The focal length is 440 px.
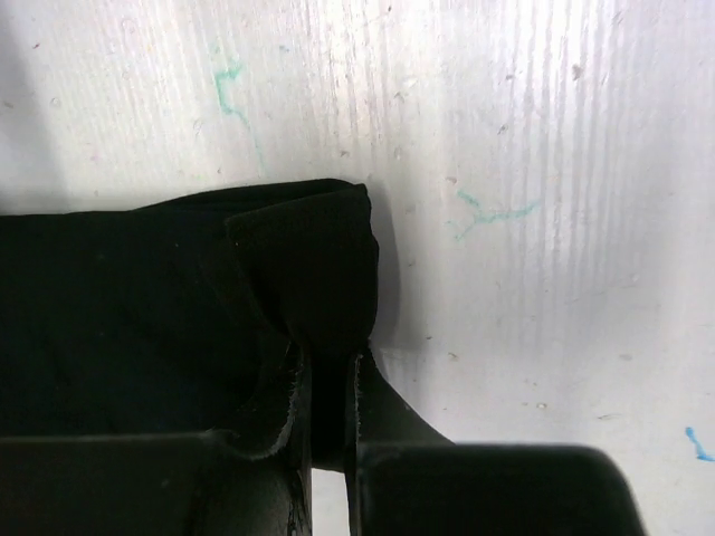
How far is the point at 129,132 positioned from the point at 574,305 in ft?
0.505

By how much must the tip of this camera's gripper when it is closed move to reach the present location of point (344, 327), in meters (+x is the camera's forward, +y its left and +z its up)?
(-0.018, -0.002, 0.008)

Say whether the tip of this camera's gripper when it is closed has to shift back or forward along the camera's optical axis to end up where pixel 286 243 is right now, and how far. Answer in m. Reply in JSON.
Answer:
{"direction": "back", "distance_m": 0.026}

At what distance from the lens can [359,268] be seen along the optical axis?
0.129 meters

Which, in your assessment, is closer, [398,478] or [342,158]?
[398,478]

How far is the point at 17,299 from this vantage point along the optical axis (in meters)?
0.157

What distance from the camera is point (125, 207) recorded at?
14.9cm

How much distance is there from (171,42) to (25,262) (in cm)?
9.4

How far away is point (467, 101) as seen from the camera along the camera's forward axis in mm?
123

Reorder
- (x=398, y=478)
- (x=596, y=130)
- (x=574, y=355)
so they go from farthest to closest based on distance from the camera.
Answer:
(x=574, y=355) > (x=596, y=130) > (x=398, y=478)

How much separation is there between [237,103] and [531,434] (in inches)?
5.90

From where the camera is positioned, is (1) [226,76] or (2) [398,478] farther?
(1) [226,76]

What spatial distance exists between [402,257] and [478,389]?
0.055 meters

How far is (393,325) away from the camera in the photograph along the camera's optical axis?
0.149 m

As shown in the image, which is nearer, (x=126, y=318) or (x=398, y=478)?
(x=398, y=478)

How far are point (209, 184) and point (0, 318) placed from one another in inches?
3.87

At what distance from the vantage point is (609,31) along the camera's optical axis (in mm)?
113

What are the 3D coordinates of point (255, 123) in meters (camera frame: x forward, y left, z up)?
(0.134, 0.034, 0.046)

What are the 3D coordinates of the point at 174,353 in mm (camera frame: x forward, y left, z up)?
(153, 67, -29)

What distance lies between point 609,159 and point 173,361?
0.509 feet

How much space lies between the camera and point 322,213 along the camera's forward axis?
0.405 ft

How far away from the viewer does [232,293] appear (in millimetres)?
141

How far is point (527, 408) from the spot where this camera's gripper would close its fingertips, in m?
0.070

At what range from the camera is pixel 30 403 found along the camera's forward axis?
6.69 inches

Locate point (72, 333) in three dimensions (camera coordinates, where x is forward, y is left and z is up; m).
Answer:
(0.158, 0.108, -0.023)

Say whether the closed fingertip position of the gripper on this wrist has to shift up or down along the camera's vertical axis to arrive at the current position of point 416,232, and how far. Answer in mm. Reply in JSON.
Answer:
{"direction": "up", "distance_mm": 37}

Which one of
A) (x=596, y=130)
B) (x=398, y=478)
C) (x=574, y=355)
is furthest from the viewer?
(x=574, y=355)
